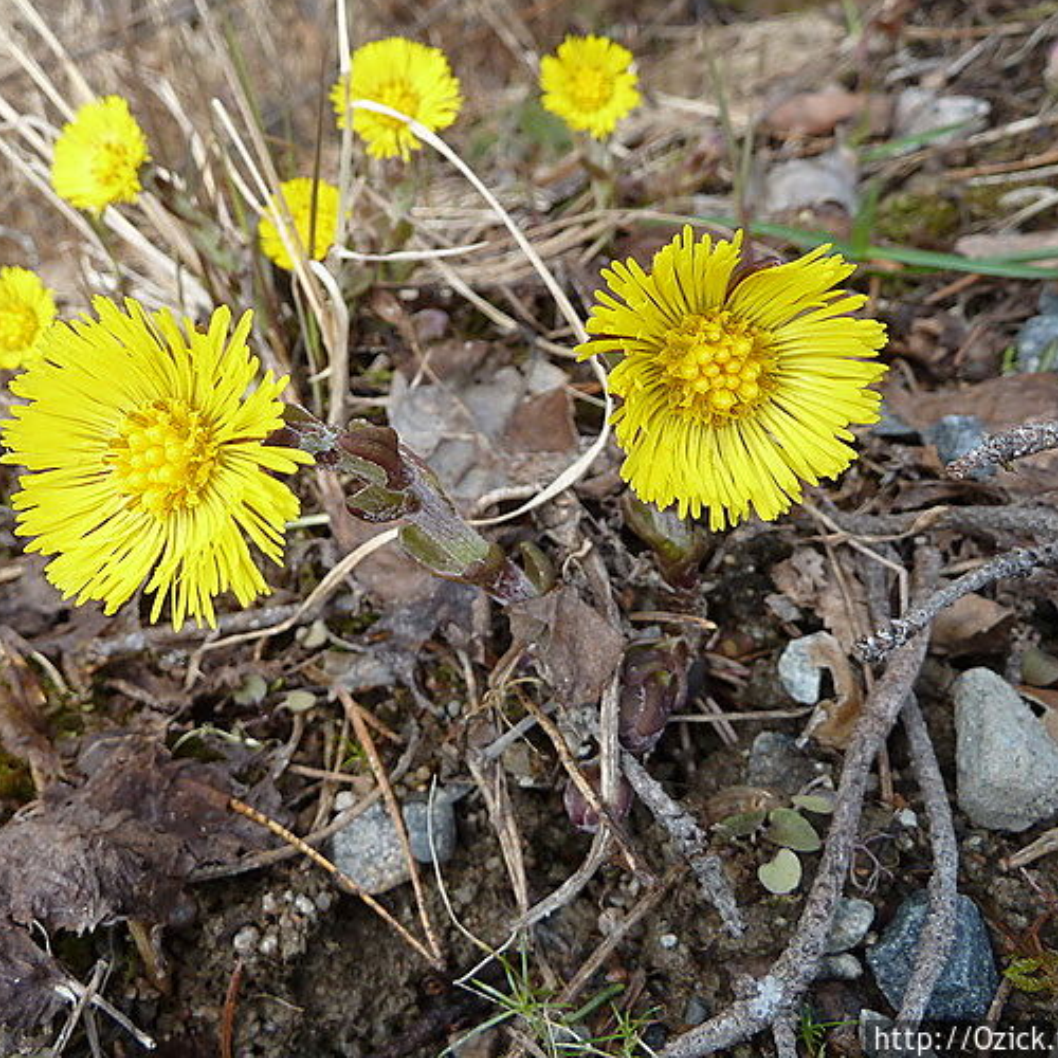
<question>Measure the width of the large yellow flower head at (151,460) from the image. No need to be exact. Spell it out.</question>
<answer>three centimetres</answer>
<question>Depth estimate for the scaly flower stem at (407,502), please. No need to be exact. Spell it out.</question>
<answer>twelve centimetres</answer>
